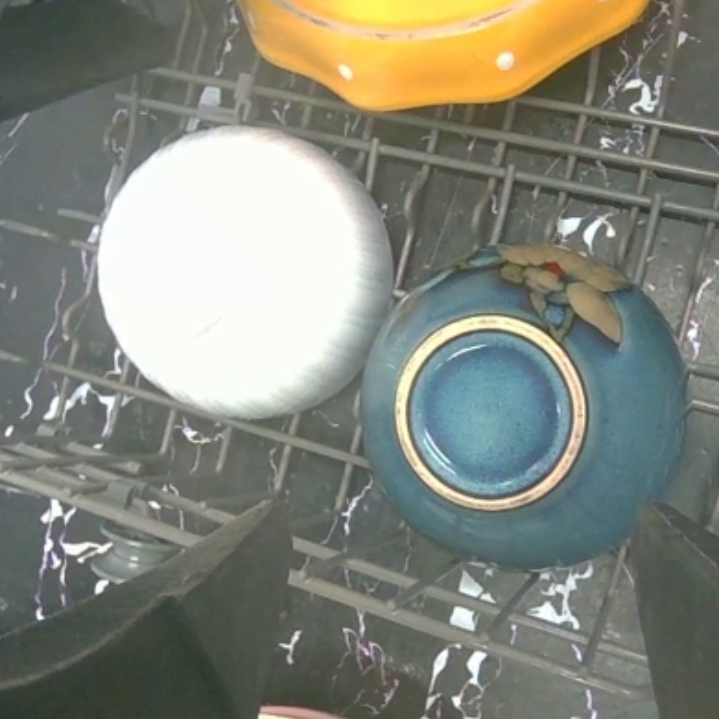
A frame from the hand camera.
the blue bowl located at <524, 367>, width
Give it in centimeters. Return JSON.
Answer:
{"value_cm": 10.5}
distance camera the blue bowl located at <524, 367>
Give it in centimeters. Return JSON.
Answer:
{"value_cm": 24.4}
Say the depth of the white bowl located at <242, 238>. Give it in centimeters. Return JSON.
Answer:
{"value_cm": 27.3}
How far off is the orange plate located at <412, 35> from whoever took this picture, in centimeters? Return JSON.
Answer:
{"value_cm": 26.9}
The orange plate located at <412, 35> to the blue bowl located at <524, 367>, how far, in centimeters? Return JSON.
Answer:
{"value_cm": 12.2}
